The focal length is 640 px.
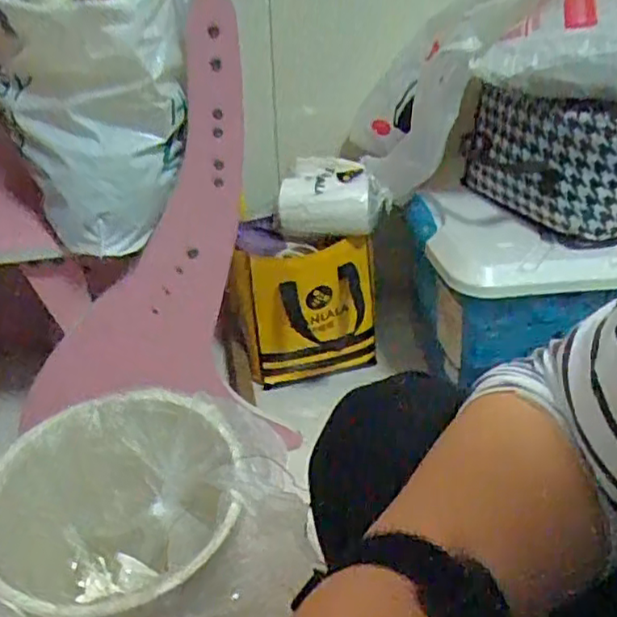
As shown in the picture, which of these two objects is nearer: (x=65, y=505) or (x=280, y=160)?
(x=65, y=505)

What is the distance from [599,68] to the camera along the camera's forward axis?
0.771 meters

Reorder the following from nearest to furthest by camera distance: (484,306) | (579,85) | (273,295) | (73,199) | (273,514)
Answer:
(273,514) < (73,199) < (579,85) < (484,306) < (273,295)

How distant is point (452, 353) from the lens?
985 millimetres

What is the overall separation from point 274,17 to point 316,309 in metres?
0.439

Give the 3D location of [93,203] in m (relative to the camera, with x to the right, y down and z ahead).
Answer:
(-0.230, -0.113, 0.686)

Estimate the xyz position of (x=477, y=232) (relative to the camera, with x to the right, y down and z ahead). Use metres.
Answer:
(0.238, -0.107, 0.903)

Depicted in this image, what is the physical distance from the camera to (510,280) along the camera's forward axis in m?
0.837

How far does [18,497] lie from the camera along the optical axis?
0.679 meters

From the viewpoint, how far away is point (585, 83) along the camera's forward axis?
78.1 centimetres

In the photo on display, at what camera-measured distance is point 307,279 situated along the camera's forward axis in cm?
100.2

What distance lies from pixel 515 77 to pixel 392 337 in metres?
0.455

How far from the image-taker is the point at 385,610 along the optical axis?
23.4 cm

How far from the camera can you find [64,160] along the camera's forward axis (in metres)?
0.667

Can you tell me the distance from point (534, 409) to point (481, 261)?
1.825 ft

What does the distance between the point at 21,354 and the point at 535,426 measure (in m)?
0.870

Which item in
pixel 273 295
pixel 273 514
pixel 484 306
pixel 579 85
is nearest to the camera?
pixel 273 514

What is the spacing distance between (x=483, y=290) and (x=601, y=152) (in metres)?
0.220

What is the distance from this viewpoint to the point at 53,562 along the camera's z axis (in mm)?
704

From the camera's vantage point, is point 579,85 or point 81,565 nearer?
point 81,565

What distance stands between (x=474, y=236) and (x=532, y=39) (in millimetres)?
262

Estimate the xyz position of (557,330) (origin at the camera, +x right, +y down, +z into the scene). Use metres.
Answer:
(0.360, 0.032, 0.926)

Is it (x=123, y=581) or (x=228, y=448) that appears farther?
(x=123, y=581)
